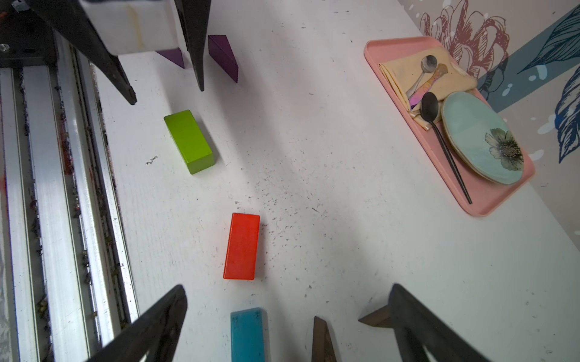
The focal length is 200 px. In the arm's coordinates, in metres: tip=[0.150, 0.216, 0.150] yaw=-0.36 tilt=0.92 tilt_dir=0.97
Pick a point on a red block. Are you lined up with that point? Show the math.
Red block: pixel (244, 229)
Where the gripper would land, going straight down: (250, 283)
Gap right in the picture ~ -0.014 m
Gap up in the picture ~ 0.048 m
Picture right, in the arm's axes = (cos(yaw), sin(yaw)) = (cos(-0.36), sin(-0.36)) = (0.936, -0.352)
Picture up, in the arm's axes = (-sin(yaw), cos(yaw)) = (0.352, 0.936)
Move = gap right * picture right + gap up * picture up = -0.014 * (0.936, -0.352) + 0.048 * (0.352, 0.936) = (0.004, 0.050) m
New position = tip + move = (0.150, 0.216) + (0.004, 0.050) = (0.154, 0.266) m
Length of the move = sqrt(0.004**2 + 0.050**2) = 0.050 m
Lined up (within 0.02 m)? 0.050 >= 0.02, so no
